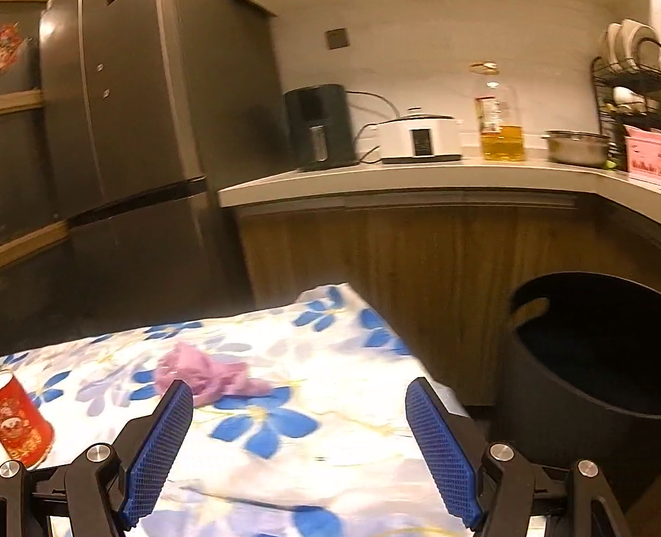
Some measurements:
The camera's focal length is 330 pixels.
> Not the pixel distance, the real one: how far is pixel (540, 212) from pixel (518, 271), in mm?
158 millimeters
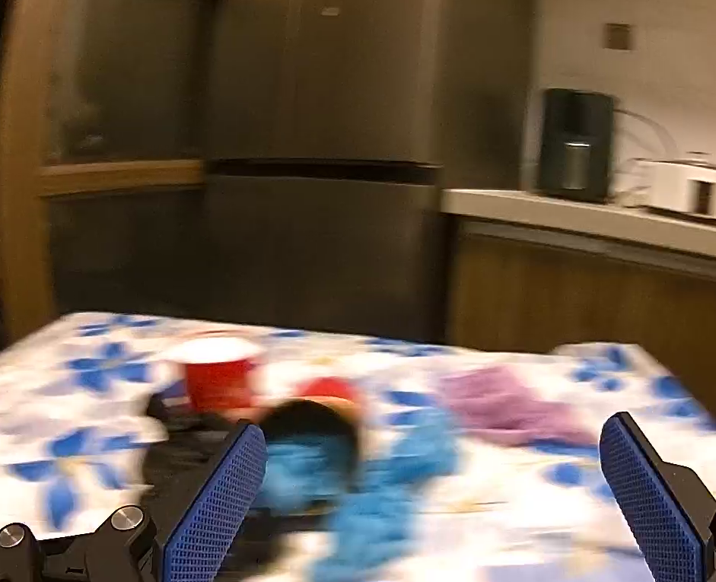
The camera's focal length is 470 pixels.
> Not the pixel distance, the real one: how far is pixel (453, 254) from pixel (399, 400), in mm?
667 millimeters
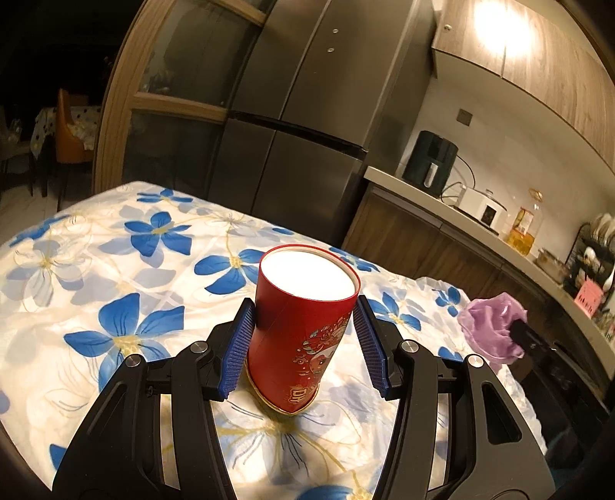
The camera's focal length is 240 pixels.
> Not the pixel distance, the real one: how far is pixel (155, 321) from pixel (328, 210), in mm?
719 millimeters
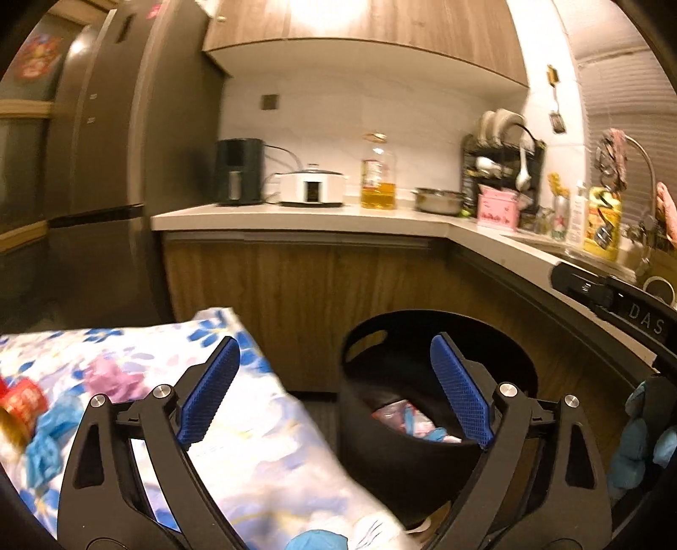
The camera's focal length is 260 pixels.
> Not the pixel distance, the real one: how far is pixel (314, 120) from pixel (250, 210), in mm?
668 millimeters
